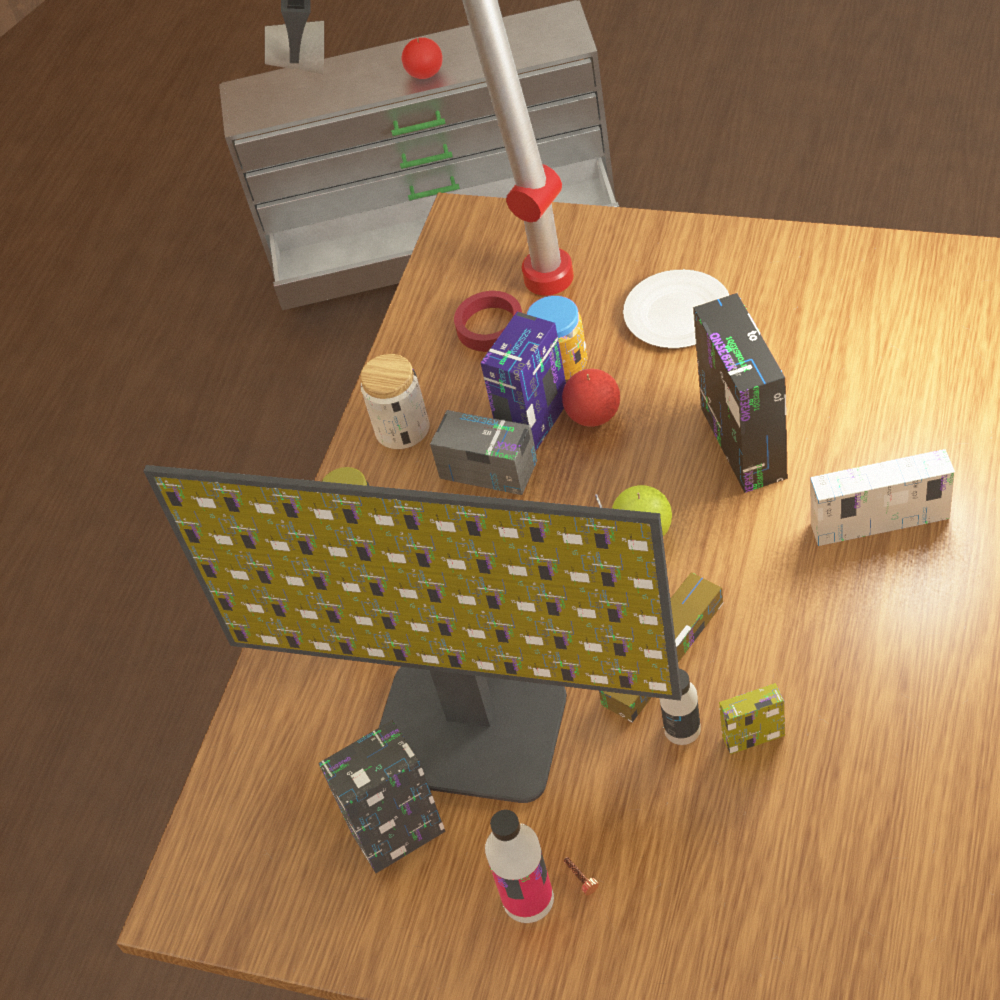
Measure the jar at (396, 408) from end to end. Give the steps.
Real size: about 13.2 cm
Endpoints: (381, 356), (408, 446)
Size in pixels = sqrt((408 - 381)^2 + (446 - 356)^2) = 94 px
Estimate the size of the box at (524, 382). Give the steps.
Real size: about 13.7 cm
Endpoints: (499, 419), (557, 335)
Size in pixels = sqrt((557 - 499)^2 + (419 - 335)^2) = 102 px
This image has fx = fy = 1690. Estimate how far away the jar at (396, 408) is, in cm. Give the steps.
Distance = focal length * real size / size in pixels = 1690 * 13.2 / 94 = 237.3 cm
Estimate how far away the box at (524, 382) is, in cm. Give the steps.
Distance = focal length * real size / size in pixels = 1690 * 13.7 / 102 = 227.0 cm
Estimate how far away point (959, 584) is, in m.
2.072
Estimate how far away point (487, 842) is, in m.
1.799
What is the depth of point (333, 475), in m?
2.183
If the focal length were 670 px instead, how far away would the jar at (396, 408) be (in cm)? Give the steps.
Distance = focal length * real size / size in pixels = 670 * 13.2 / 94 = 94.1 cm
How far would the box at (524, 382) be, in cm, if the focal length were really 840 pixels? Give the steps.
Distance = focal length * real size / size in pixels = 840 * 13.7 / 102 = 112.8 cm
